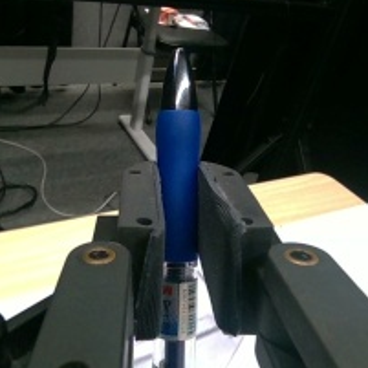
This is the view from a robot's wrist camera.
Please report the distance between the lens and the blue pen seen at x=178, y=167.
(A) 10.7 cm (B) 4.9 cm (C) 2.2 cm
(A) 10.7 cm
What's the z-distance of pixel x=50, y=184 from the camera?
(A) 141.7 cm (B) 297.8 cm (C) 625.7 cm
(A) 141.7 cm
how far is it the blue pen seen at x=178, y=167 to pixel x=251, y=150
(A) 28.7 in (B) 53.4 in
(B) 53.4 in
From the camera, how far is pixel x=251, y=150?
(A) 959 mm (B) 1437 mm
(B) 1437 mm
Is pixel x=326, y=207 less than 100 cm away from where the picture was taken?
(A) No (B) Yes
(B) Yes
